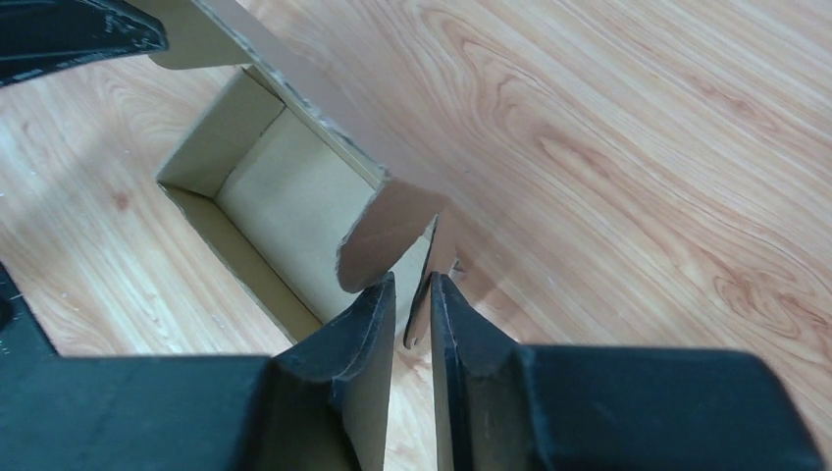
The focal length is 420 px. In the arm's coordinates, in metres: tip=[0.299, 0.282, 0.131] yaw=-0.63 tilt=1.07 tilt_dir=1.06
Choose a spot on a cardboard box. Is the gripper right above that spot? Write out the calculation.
Cardboard box: at (310, 200)
Going straight down, the gripper lands at: (444, 294)
Offset right in the image: about -0.091 m
Offset up in the image: about 0.066 m
Image right, in the arm's axes = (cos(yaw), sin(yaw)) = (cos(-0.63), sin(-0.63)) = (0.808, -0.589)
Image up, in the arm's axes = (-sin(yaw), cos(yaw)) = (0.589, 0.808)
Move = offset right * image right + offset up * image up = -0.091 * (0.808, -0.589) + 0.066 * (0.589, 0.808) = (-0.035, 0.107) m
Goal = tip + move = (0.299, 0.282) + (-0.035, 0.107) = (0.264, 0.389) m
Distance to move = sqrt((-0.035)^2 + 0.107^2) = 0.113 m
Lined up (within 0.02 m)? 0.113 >= 0.02, so no
